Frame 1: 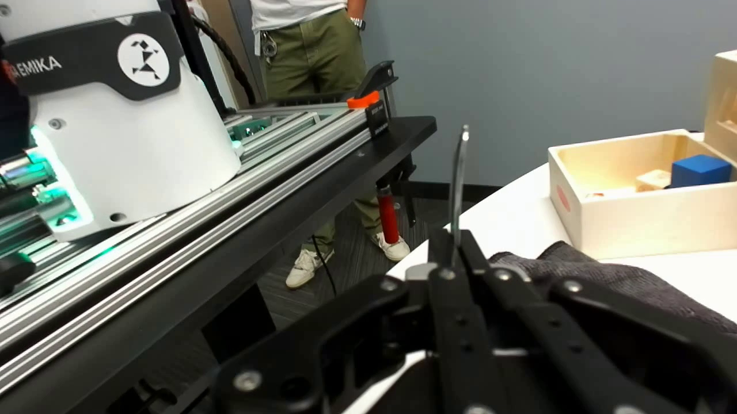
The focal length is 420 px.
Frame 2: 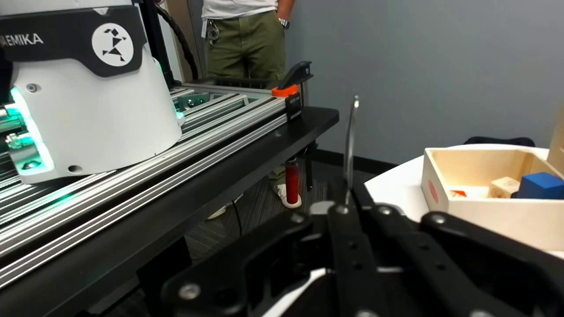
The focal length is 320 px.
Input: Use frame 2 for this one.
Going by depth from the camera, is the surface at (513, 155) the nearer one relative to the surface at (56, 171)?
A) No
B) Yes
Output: A) No
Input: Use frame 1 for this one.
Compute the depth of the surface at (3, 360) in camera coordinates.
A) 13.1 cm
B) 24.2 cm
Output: B) 24.2 cm
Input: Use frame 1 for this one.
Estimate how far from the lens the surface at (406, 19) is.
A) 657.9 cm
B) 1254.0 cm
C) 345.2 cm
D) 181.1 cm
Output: D) 181.1 cm
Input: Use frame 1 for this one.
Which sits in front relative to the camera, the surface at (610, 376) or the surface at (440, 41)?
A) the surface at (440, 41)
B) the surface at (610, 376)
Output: B) the surface at (610, 376)
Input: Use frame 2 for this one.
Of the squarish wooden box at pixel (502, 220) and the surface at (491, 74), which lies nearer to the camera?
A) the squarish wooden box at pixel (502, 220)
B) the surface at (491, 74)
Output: A) the squarish wooden box at pixel (502, 220)
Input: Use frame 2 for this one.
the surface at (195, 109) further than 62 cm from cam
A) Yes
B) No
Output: B) No
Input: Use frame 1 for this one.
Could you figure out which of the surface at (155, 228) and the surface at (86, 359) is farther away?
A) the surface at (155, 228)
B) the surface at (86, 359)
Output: A) the surface at (155, 228)
